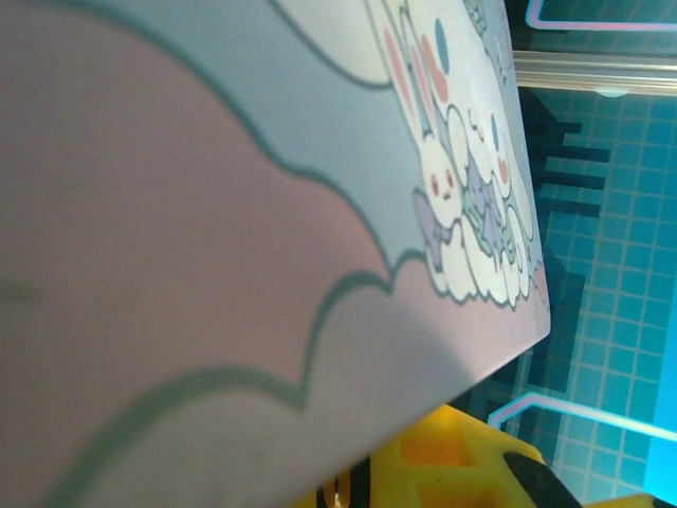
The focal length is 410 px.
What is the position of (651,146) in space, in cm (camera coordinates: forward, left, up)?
(60.3, -46.3, 15.8)

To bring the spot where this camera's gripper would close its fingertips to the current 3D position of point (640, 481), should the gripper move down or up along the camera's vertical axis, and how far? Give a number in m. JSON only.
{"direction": "down", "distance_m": 0.274}

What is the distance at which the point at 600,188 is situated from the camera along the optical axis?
615 millimetres

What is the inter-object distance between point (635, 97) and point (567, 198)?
7.11 inches

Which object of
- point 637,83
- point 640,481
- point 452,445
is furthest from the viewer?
point 637,83

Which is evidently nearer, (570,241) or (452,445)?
(452,445)

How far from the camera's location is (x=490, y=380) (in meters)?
0.62

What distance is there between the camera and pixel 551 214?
0.63 m

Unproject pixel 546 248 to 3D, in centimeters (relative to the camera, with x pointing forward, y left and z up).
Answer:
(62.6, -31.8, 0.8)

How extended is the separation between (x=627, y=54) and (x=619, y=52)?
0.01 m

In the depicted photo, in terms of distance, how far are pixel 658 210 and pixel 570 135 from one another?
16.4 centimetres

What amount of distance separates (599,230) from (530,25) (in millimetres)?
313

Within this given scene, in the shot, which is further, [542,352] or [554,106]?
[554,106]

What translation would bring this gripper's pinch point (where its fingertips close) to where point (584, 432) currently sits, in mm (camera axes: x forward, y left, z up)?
(485, -348, -219)

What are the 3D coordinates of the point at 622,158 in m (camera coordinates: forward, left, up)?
(0.612, -0.427, 0.143)

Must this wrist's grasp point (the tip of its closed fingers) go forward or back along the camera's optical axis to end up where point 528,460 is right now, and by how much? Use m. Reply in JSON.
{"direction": "back", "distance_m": 0.034}

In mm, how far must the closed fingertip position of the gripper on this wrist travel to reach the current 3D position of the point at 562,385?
617

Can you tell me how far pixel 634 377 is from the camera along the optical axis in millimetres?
570

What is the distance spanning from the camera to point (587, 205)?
24.31 inches

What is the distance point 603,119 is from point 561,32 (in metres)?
0.15

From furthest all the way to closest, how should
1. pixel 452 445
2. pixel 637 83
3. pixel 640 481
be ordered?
pixel 637 83 → pixel 640 481 → pixel 452 445

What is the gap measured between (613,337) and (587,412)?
0.11m

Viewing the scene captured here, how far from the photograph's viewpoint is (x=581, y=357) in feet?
1.94

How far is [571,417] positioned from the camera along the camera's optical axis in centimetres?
58.5

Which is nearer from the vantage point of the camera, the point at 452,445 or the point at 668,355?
the point at 452,445

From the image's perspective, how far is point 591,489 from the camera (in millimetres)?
567

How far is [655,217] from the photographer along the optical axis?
591 millimetres
